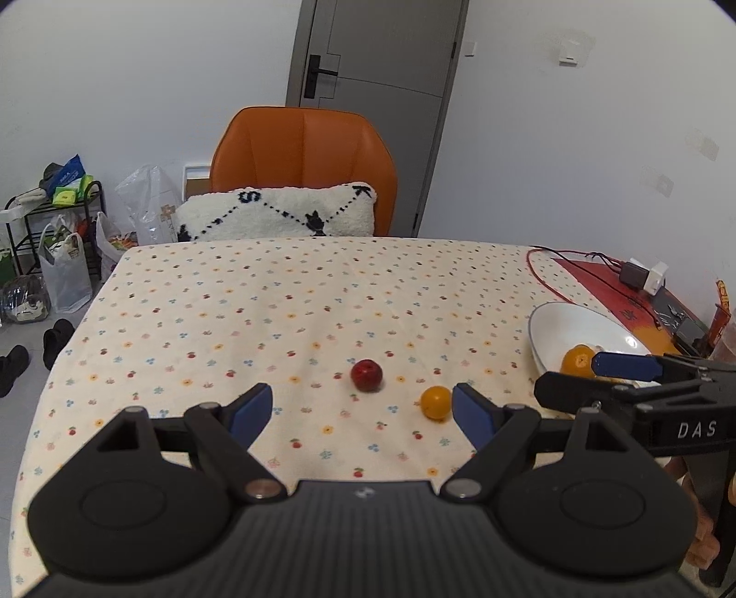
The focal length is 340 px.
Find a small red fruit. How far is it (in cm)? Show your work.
Pixel: (366, 374)
Edge pixels: (350, 375), (382, 375)
Apparent size = 382 − 350 = 32 px
True size ≈ 2.5 cm
Distance from the camera = focal length × true size / apparent size = 340 × 2.5 / 32 = 26.6 cm
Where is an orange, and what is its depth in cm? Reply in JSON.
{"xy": [435, 401], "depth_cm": 24.8}
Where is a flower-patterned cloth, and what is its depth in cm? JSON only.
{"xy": [187, 324], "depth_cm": 29.4}
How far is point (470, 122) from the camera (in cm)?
152.2
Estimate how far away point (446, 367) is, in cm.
30.6
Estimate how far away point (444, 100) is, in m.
1.673
